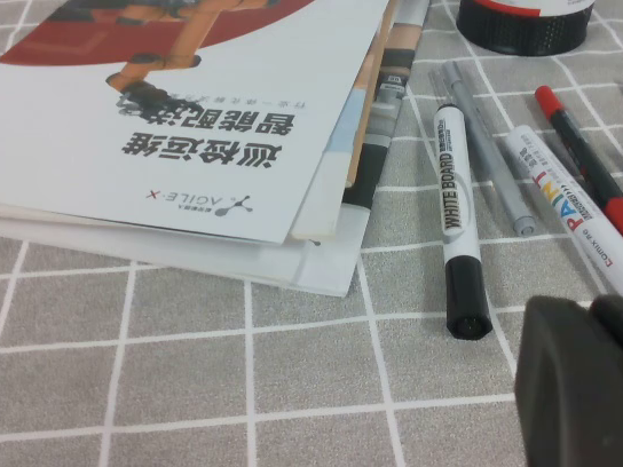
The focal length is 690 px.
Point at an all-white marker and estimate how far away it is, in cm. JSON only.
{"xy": [592, 238], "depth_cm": 29.2}
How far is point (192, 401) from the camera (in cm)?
24.9
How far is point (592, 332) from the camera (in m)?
0.102
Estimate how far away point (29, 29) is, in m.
0.470
